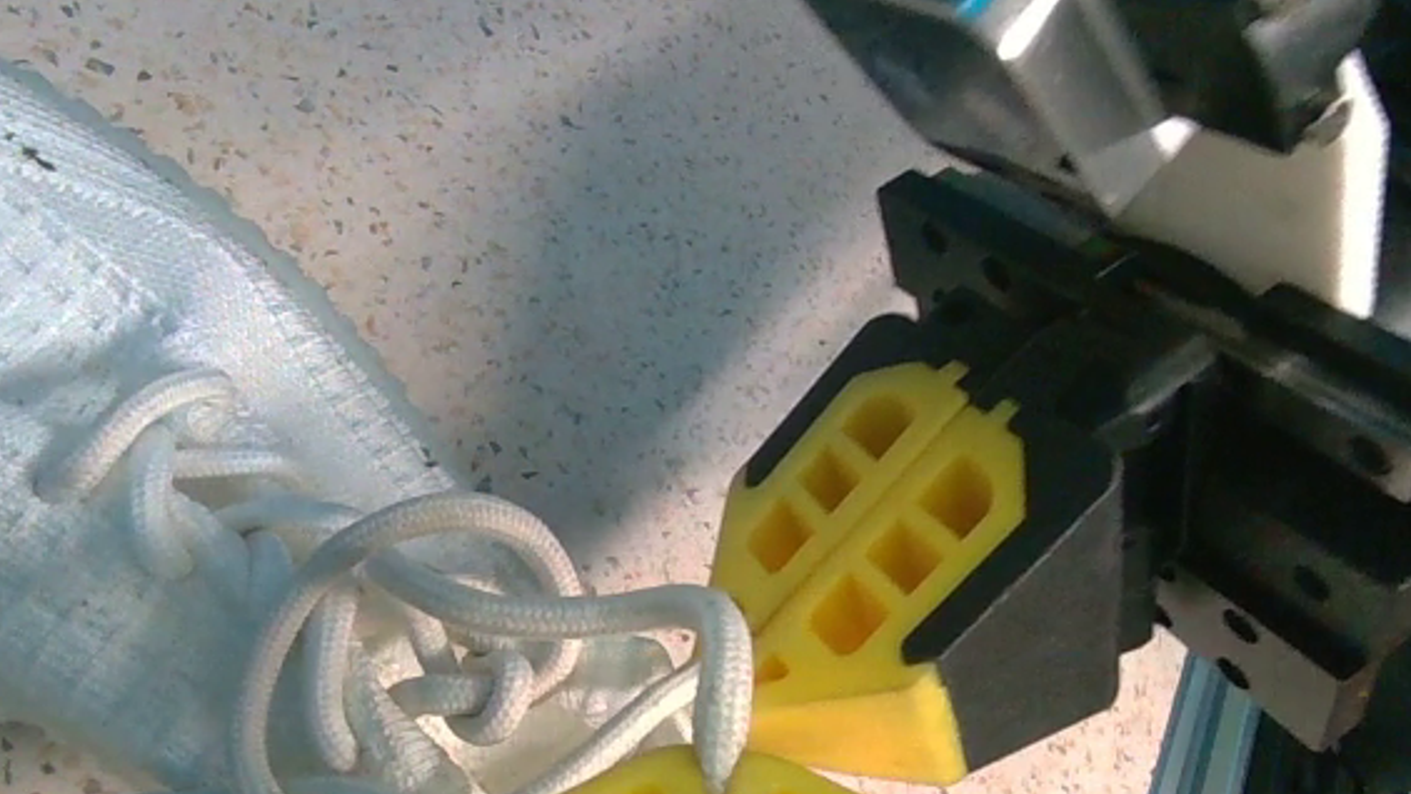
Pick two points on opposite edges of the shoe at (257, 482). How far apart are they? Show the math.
Real size ≈ 8.1 cm
Endpoints: (76, 742), (357, 339)
Size in pixels = √((357 - 76)² + (742 - 339)²) = 491 px
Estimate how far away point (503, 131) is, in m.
0.252
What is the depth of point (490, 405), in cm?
22.3
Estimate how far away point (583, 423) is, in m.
0.238
